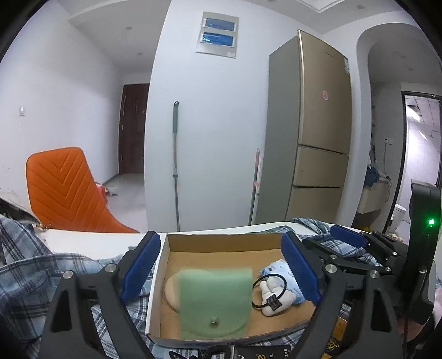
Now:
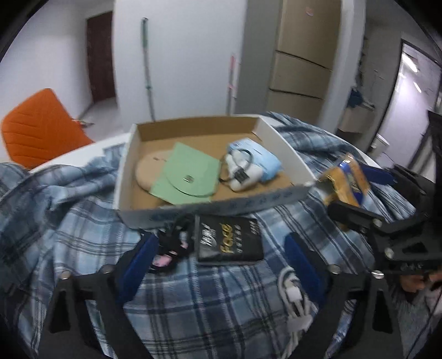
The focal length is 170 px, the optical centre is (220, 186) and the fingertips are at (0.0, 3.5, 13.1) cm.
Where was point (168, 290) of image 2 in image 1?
out of view
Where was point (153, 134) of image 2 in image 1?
[182, 247]
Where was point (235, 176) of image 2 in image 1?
[268, 303]
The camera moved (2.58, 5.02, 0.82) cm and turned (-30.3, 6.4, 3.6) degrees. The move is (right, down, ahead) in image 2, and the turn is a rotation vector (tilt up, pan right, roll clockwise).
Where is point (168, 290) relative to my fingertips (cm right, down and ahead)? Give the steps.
Same point in image 1: out of view, so can't triangulate
Estimated depth ≈ 13.2 cm
Right of the camera ≈ -4.9 cm
Down from the camera ≈ 9.8 cm
From the fingertips = (right, down, depth) - fingertips = (-4.9, 9.8, 13.2) - (0.0, 3.5, 13.1) = (-4.9, 6.3, 0.1) cm
Between the fingers? no
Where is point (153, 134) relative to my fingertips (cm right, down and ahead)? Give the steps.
Same point in image 1: (182, 247)
Lens distortion: too large to triangulate
Estimated depth ≈ 28.0 cm
Right of the camera ≈ -12.2 cm
Down from the camera ≈ -9.3 cm
From the fingertips = (right, down, depth) - fingertips = (-12.2, -9.3, 28.0) - (0.0, 3.5, 13.1) = (-12.2, -12.8, 14.9) cm
Between the fingers? no
